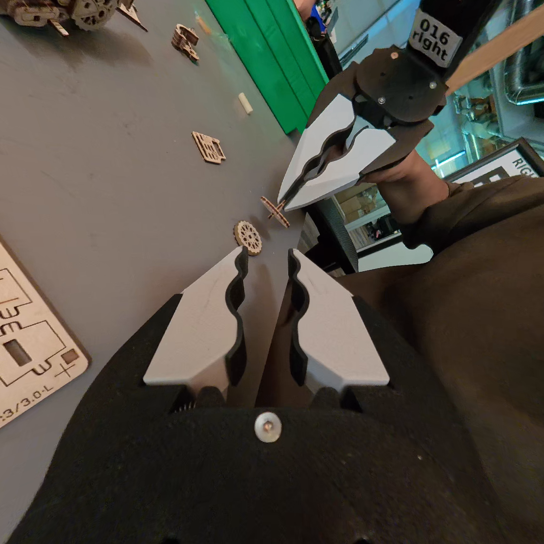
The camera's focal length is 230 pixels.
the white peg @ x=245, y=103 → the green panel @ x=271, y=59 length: 13.6 cm
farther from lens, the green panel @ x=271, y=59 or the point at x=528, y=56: the point at x=528, y=56
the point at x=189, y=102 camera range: 22.0 cm
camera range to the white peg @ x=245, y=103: 32.3 cm
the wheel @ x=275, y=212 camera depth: 19.3 cm
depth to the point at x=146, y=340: 7.4 cm
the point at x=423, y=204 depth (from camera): 32.7 cm
